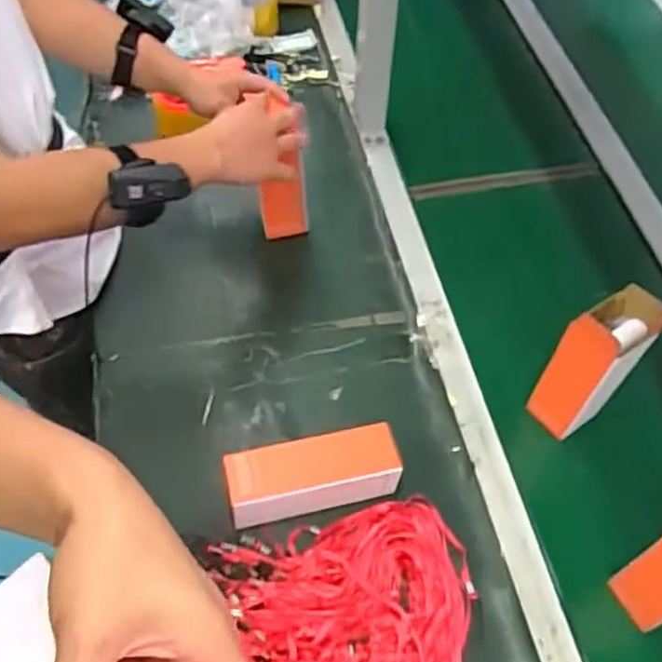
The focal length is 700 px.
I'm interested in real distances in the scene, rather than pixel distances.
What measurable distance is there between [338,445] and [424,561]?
146 millimetres

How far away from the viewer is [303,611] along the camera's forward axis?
2.208 feet

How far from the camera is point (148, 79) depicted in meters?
0.916

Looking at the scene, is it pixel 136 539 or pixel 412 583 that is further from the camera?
pixel 412 583

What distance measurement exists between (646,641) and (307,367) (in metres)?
0.512

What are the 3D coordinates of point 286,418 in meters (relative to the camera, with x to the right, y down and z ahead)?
(-0.053, 0.103, 0.821)

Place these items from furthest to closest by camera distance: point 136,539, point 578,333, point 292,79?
point 292,79, point 578,333, point 136,539

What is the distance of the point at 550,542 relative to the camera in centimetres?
90.1

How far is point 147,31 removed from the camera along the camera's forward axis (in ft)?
2.970

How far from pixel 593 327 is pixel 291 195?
15.88 inches

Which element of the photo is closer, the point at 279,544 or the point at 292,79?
the point at 279,544

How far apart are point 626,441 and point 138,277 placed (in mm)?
647

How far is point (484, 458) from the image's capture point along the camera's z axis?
786 mm

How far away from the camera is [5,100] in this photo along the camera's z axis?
2.236ft

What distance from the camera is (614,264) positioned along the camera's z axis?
1010 mm

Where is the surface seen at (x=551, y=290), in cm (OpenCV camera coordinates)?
(31.7, -5.7, 101.7)

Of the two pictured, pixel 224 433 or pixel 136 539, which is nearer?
pixel 136 539

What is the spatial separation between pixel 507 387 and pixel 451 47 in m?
0.703

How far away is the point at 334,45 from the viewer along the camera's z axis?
1287mm

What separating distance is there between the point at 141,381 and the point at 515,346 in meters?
0.522

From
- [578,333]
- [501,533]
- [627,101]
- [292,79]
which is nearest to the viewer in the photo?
[578,333]

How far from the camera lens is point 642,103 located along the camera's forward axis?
1.992 m

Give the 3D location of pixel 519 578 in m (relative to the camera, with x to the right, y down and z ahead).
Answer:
(0.195, 0.258, 0.723)
